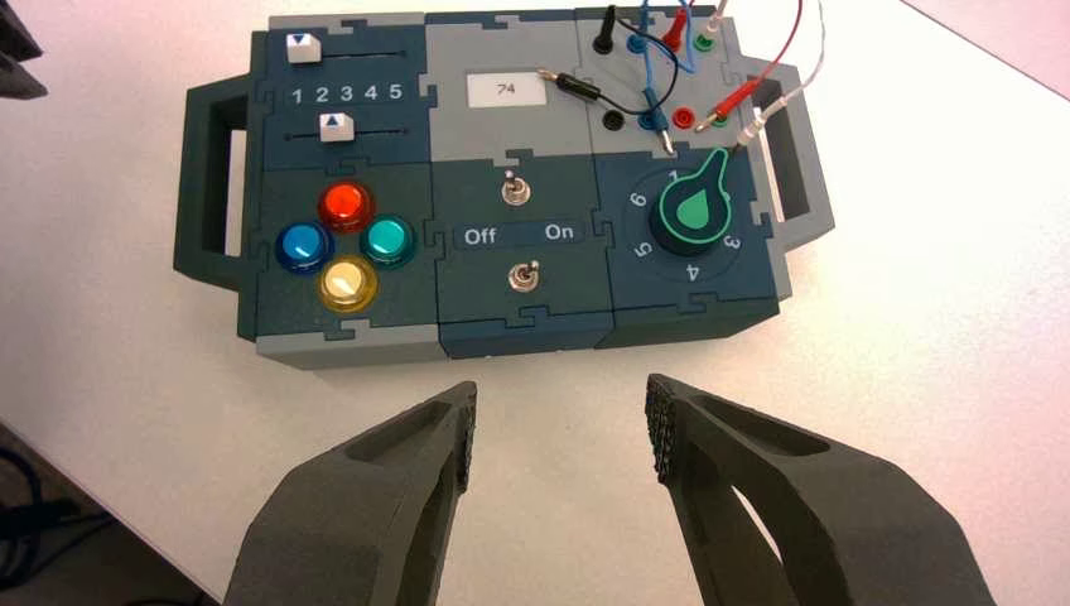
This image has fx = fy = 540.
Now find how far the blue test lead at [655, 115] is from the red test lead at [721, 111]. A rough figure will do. Straight line: 40 mm.
